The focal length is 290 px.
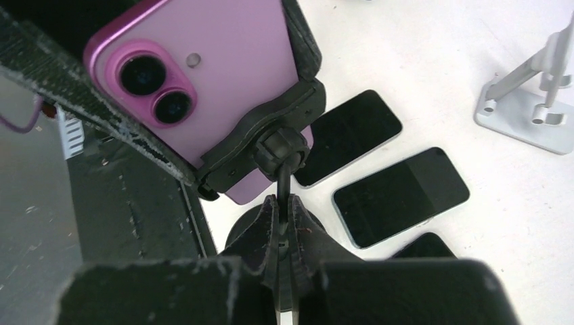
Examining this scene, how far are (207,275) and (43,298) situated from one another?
414 millimetres

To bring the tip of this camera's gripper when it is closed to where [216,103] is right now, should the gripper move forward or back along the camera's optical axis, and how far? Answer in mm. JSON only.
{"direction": "back", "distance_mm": 26}

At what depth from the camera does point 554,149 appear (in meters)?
0.337

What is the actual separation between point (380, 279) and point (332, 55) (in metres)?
0.407

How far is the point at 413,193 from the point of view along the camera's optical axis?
0.331m

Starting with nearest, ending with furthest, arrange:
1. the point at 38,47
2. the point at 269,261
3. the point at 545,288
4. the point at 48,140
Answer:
the point at 269,261 < the point at 38,47 < the point at 545,288 < the point at 48,140

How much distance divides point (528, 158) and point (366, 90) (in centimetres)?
20.6

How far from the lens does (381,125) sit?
35.8cm

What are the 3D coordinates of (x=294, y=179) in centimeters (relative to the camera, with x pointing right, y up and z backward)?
(0.8, -1.7, -34.8)

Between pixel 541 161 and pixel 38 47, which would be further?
pixel 541 161

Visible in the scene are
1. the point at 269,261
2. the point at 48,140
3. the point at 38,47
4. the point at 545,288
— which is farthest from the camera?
the point at 48,140

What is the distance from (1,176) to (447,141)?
56.4 centimetres

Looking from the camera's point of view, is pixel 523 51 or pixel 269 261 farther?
pixel 523 51

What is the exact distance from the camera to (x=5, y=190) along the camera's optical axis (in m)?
0.366

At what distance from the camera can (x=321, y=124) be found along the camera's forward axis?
14.35 inches

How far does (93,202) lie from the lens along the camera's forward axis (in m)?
0.353

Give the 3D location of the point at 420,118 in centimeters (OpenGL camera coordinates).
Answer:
(16.7, 5.9, -36.5)

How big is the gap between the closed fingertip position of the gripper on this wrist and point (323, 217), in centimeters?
19.3

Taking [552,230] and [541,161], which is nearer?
[552,230]

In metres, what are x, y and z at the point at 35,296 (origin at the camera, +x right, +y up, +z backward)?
(-0.281, -0.146, -0.324)

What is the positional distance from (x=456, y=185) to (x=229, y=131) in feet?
0.974

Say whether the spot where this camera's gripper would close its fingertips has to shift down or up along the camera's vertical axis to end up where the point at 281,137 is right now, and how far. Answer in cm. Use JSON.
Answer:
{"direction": "up", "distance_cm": 3.1}

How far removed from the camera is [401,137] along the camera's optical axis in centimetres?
35.8

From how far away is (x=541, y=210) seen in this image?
1.056 ft

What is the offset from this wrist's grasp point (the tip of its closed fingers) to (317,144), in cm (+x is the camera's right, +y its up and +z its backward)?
(3.8, 4.3, -20.6)

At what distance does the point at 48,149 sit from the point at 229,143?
0.376 m

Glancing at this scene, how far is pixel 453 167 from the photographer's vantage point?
340 mm
